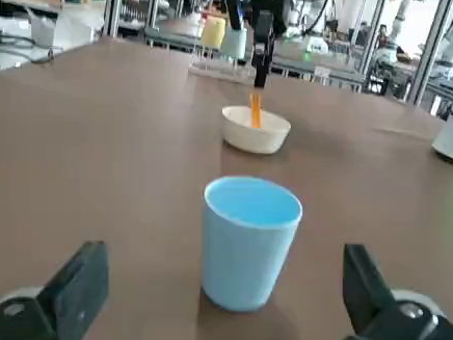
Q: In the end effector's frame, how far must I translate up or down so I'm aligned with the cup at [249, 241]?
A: down 2.1 inches
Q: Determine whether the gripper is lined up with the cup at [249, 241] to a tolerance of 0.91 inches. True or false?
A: false
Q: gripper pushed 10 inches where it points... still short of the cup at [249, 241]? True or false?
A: false
